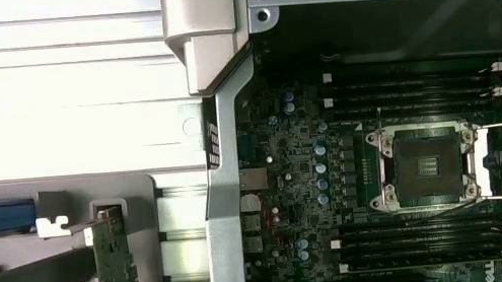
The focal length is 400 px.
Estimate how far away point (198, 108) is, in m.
0.20
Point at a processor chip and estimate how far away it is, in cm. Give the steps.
Location: (426, 162)
Edges: (395, 169), (462, 165)
Size in pixels = √((462 − 395)² + (169 − 165)²) = 67 px
Actual size ≈ 5.8 cm
Distance = focal length × actual size / size in pixels = 400 × 5.8 / 67 = 34.6 cm
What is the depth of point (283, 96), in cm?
33.7
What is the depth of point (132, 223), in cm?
33.7
